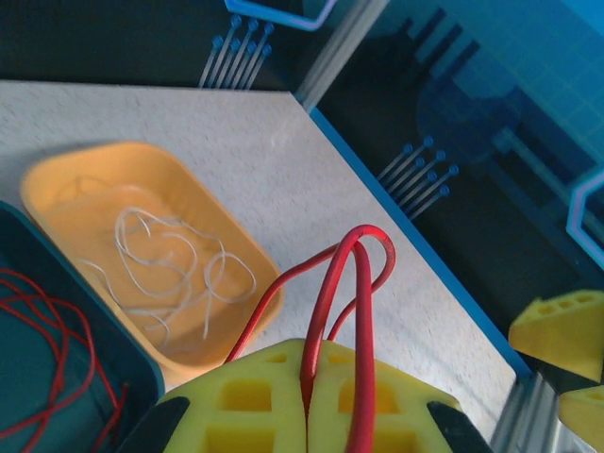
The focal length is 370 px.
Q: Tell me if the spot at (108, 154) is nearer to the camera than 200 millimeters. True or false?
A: false
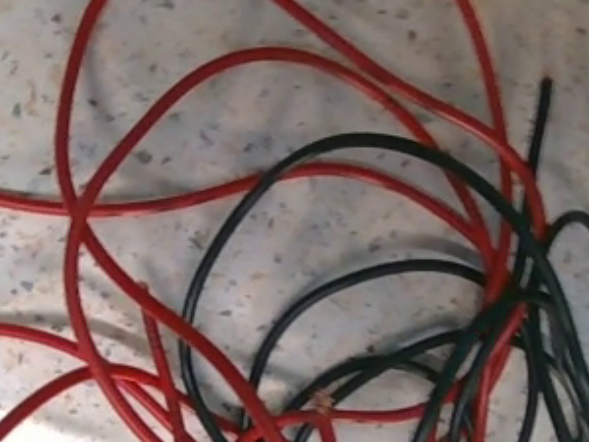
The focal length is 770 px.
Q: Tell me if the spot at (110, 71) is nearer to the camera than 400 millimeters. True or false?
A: true
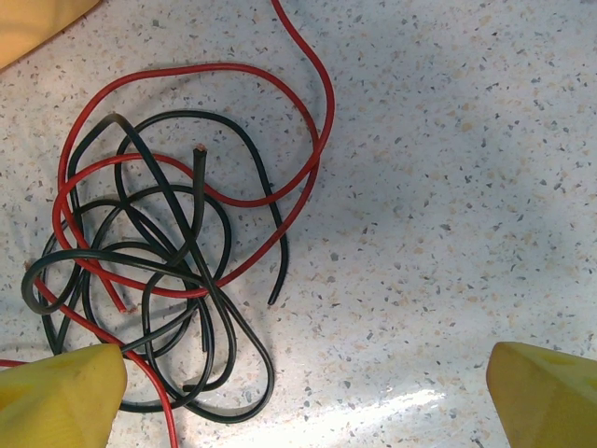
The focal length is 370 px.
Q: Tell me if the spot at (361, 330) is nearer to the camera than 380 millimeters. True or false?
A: true
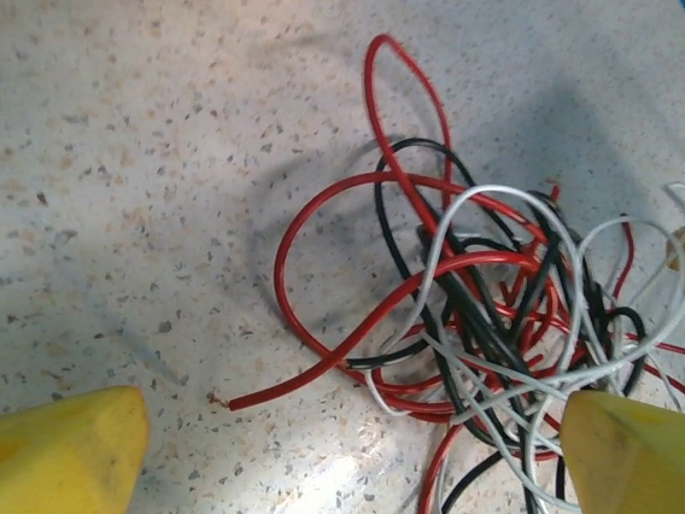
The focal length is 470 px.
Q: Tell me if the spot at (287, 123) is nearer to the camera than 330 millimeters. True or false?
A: true
